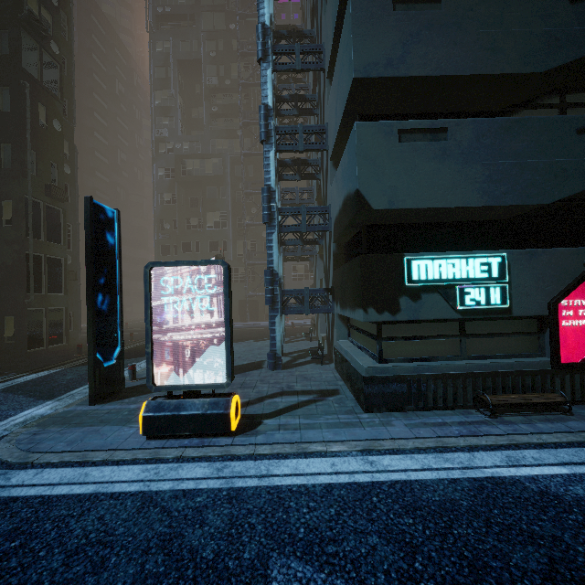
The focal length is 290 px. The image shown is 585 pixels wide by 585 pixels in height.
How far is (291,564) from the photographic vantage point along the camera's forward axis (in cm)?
291

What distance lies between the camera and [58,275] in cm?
1766

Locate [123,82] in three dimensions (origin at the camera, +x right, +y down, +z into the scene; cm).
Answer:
(-3067, -3815, 5319)

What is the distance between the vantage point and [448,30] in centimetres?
664

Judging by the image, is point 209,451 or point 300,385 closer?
point 209,451

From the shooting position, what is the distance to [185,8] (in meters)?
34.5

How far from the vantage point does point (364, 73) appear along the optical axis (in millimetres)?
6613

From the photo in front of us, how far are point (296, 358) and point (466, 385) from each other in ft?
23.0

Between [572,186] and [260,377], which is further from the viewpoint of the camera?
[260,377]

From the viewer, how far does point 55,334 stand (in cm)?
1723

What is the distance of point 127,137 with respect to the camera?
54.8 meters

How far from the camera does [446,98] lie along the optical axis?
7.41 metres

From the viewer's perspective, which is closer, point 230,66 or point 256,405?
point 256,405

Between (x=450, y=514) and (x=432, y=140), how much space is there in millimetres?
6997

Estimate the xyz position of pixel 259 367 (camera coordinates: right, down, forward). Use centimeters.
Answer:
(-125, 284, 1100)

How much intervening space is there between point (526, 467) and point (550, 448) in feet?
3.35

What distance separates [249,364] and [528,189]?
33.1 feet

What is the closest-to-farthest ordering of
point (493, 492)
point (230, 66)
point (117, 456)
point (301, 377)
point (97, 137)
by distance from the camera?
point (493, 492) → point (117, 456) → point (301, 377) → point (230, 66) → point (97, 137)

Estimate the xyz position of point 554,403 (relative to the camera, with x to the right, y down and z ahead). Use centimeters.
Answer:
(579, 245, 646)

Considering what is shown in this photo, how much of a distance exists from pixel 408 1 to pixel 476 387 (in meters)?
8.87

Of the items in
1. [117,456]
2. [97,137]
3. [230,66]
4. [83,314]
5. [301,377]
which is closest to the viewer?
[117,456]

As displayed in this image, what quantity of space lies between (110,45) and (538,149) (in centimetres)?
6919

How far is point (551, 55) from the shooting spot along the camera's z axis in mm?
6648
